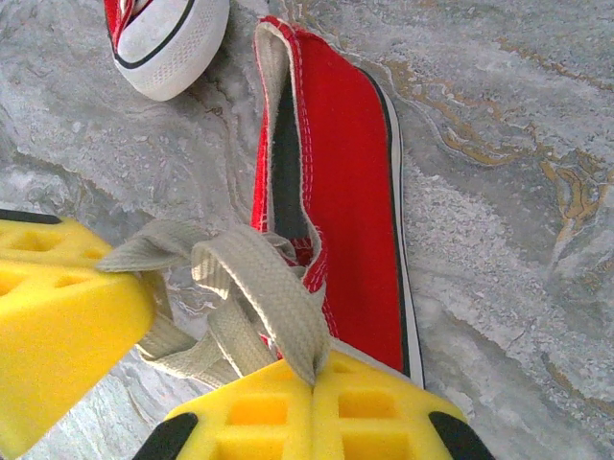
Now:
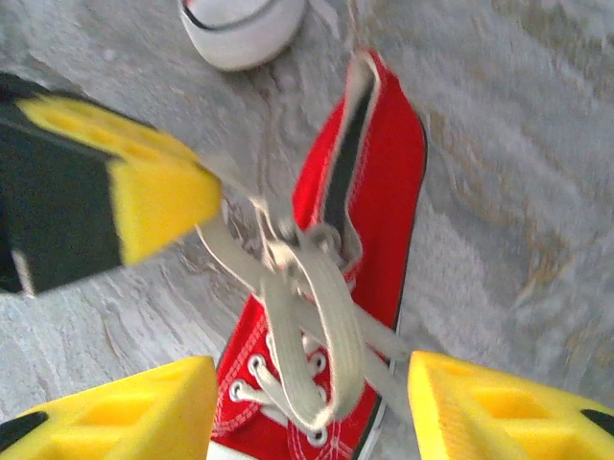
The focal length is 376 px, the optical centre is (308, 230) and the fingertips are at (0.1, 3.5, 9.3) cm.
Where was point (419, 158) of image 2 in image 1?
[378, 118]
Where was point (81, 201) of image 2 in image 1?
out of view
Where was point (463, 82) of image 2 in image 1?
[417, 18]
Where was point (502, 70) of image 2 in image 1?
out of view
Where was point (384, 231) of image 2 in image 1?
[356, 216]
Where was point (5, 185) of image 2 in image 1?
out of view
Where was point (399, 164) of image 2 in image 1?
[352, 133]
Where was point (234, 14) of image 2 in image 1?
[153, 42]
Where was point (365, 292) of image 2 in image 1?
[352, 294]
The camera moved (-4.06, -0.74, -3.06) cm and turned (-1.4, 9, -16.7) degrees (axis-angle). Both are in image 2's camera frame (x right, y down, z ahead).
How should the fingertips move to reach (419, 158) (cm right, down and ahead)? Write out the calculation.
In image 1: (378, 118)
Lens distortion: small
Without the rotation = (378, 118) rotated by (1.4, -9, 16.7) degrees = (349, 127)
Disparity in x = 349 − 419 = -70 px
Pixels from centre = 349 − 308 = 41 px
Depth = (focal length × move right − pixels from centre × move ahead) / disparity = (376 × (-4.06) − 41 × (-3.06)) / (-70) = (-1526.56 − (-125.46)) / (-70) = -1401.1 / (-70) = 20.0 cm
Right of the camera = (x − centre x) × depth / focal length = (419 − 308) × 20.0 / 376 = 5.9 cm
Down from the camera = (y − centre y) × depth / focal length = (158 − 230) × 20.0 / 376 = -3.8 cm
From the fingertips = (right, down, depth) − fingertips = (5.9, -3.8, 20.0) − (0.1, 3.5, 9.3) = (5.8, -7.3, 10.7) cm
Would the fingertips close on that exact spot? no
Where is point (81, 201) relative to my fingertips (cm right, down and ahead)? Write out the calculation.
In image 1: out of view, so can't triangulate
Depth by eye ≈ 10.9 cm
Right of the camera = (x − centre x) × depth / focal length = (81 − 308) × 10.9 / 376 = -6.6 cm
Down from the camera = (y − centre y) × depth / focal length = (201 − 230) × 10.9 / 376 = -0.8 cm
From the fingertips = (right, down, depth) − fingertips = (-6.6, -0.8, 10.9) − (0.1, 3.5, 9.3) = (-6.7, -4.3, 1.6) cm
Would the fingertips close on that exact spot? no
